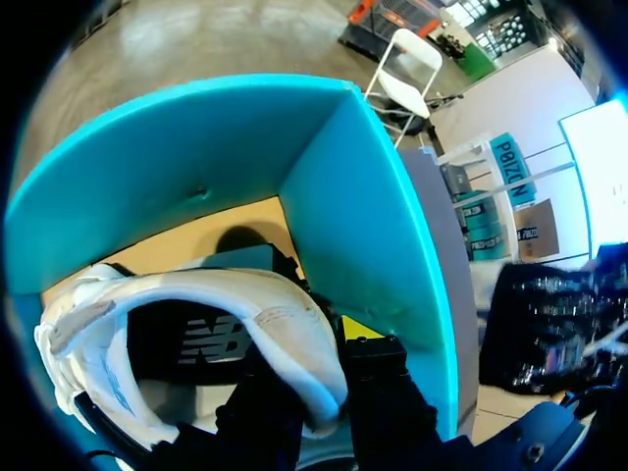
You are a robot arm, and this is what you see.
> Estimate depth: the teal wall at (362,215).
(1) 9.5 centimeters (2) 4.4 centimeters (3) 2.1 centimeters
1
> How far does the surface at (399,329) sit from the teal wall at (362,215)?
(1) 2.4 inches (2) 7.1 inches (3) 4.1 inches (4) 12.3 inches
1
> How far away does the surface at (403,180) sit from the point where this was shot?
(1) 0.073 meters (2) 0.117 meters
1
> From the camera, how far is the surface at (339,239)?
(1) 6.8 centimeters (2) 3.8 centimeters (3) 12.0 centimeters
3
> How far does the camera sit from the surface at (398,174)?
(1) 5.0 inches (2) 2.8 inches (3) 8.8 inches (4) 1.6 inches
2
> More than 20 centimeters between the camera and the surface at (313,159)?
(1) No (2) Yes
1
